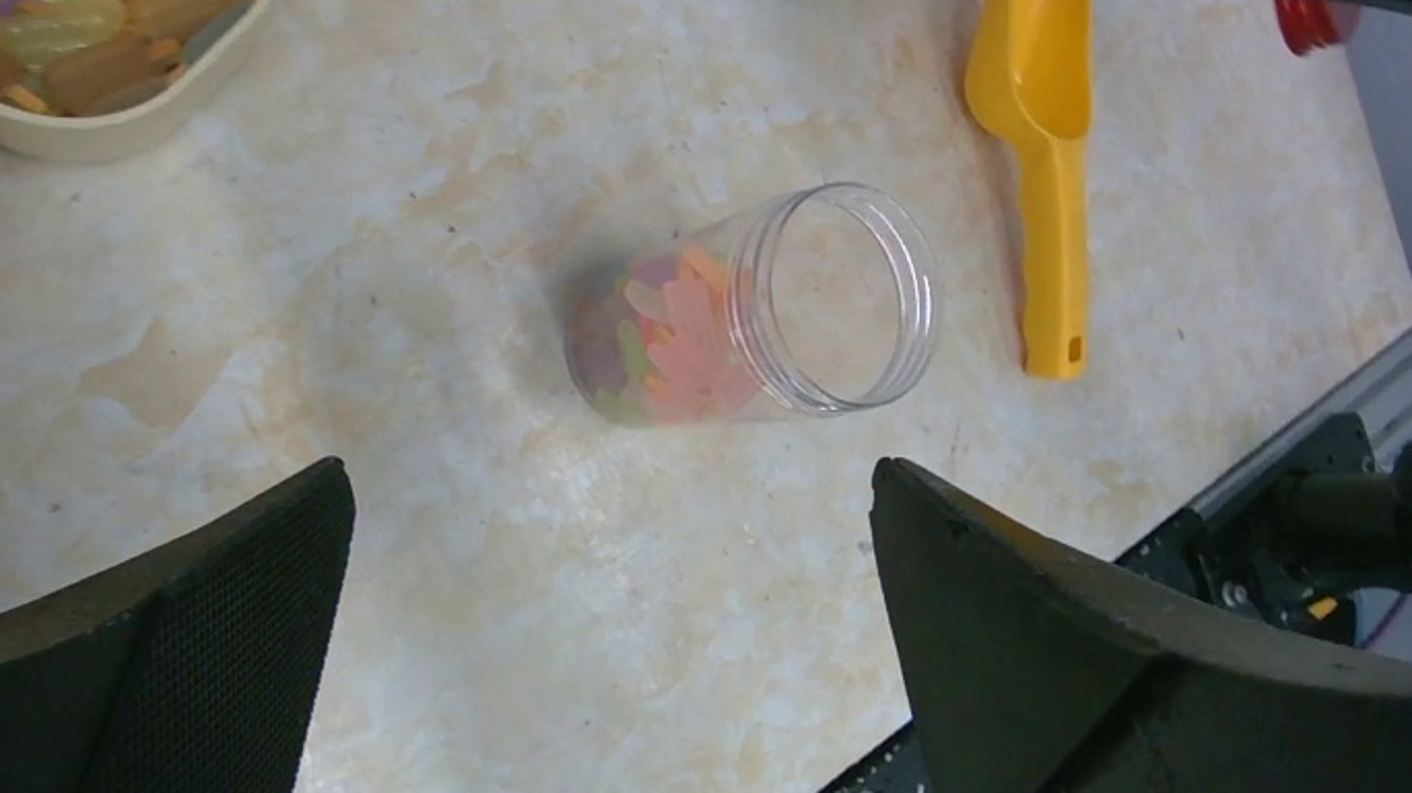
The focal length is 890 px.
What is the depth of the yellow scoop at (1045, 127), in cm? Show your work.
True span: about 4.8 cm
Opposite edges: (984, 127), (1089, 127)
Span in pixels = 1089 - 984 = 105 px
Distance from the camera = focal length * true span / span in pixels = 890 * 4.8 / 105 = 40.7 cm
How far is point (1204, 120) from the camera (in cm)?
53.5
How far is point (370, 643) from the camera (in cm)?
28.7
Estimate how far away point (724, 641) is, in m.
0.348
